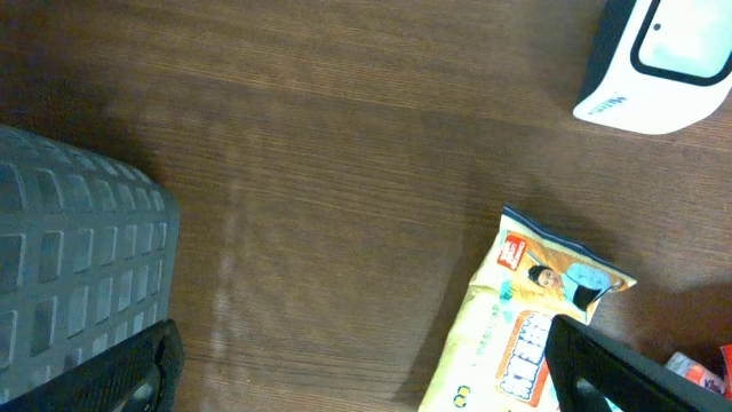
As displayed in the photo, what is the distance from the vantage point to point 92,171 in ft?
0.73

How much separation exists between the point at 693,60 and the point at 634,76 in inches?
1.67

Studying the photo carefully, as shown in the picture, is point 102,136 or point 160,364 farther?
point 102,136

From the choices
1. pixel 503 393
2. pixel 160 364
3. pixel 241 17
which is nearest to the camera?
pixel 160 364

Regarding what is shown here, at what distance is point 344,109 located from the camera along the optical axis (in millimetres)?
351

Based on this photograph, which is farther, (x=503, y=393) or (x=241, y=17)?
(x=241, y=17)

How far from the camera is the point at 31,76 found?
363 mm

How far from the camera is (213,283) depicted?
1.167 feet

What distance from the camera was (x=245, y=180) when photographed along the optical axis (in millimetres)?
355

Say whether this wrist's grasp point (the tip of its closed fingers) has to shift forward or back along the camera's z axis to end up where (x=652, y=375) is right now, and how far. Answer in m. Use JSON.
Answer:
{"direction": "back", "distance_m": 0.029}

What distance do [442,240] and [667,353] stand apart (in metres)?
0.23

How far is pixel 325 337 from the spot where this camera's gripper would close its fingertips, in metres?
0.27

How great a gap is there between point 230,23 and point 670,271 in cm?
47.5

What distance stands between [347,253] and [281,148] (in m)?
0.12

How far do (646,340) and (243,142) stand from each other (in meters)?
0.42

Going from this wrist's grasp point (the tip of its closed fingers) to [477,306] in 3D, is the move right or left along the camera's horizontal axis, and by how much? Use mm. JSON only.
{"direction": "right", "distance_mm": 96}

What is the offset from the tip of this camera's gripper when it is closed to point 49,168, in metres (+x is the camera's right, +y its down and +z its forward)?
(-0.158, -0.053, 0.088)

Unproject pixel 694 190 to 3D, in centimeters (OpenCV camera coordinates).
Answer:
(30.0, -1.5, 33.7)

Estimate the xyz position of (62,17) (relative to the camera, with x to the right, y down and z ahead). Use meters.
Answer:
(-0.302, -0.187, 0.363)

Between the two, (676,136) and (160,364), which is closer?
(160,364)

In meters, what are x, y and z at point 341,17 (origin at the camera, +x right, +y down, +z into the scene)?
(-0.026, -0.180, 0.351)

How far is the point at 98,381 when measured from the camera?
6.8cm

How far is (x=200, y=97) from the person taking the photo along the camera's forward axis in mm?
357

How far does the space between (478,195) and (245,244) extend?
0.23 m

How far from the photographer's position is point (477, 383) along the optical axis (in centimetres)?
32.3

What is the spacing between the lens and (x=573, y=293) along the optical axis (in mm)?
295

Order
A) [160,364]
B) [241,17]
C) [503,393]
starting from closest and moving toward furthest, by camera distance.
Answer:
1. [160,364]
2. [503,393]
3. [241,17]
